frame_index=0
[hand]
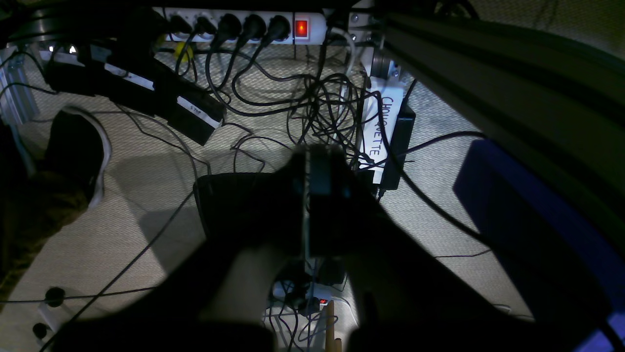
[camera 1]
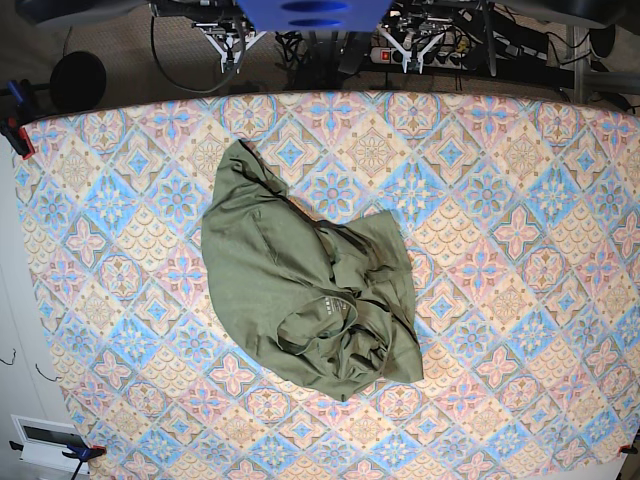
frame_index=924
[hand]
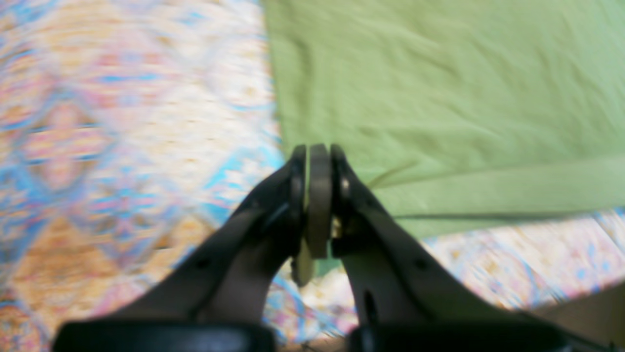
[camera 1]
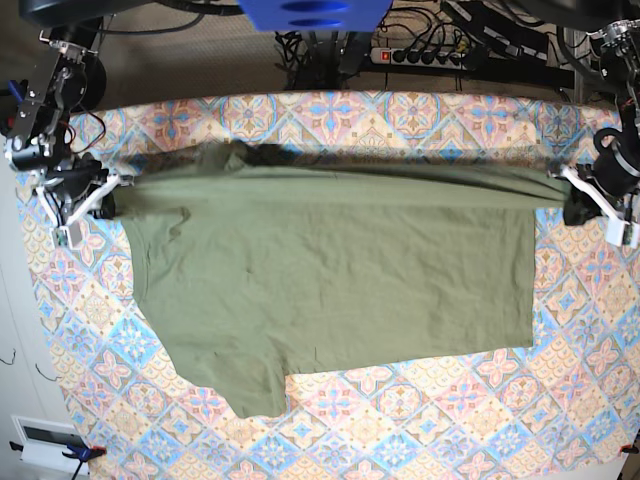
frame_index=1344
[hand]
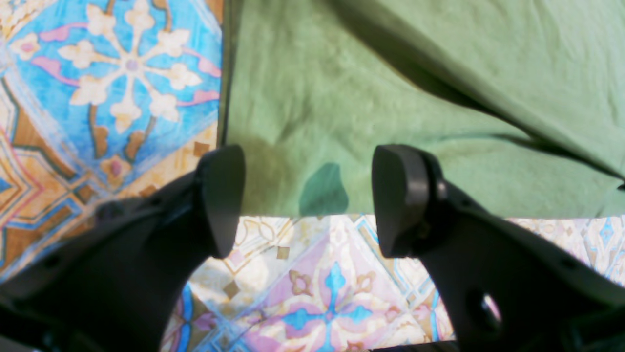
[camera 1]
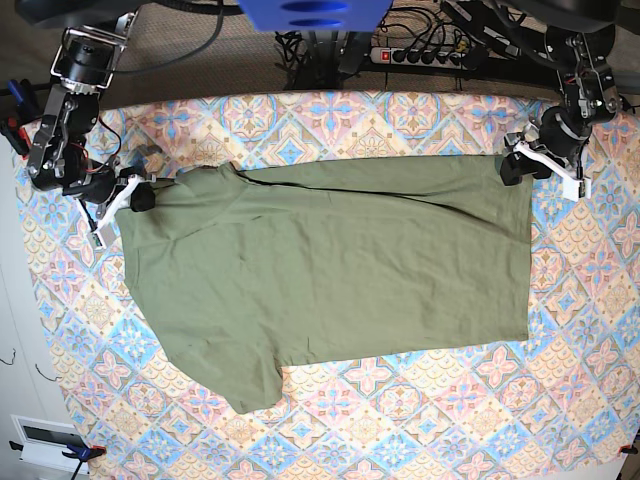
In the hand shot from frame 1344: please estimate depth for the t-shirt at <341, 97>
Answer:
Around 168 millimetres.
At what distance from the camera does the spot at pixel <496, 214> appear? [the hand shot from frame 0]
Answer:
The spot at pixel <496, 214> sits about 151 millimetres away.
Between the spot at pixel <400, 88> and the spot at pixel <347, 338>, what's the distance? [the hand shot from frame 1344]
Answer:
They're about 171 millimetres apart.
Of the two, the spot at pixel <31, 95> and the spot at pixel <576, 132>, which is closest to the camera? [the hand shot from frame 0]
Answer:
The closer one is the spot at pixel <576, 132>.
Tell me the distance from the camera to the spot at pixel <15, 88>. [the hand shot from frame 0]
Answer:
Somewhere near 572 millimetres.
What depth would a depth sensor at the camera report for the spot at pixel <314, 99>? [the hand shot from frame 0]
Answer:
Close to 601 millimetres.
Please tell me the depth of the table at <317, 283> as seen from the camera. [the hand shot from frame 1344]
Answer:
Looks like 166 millimetres.
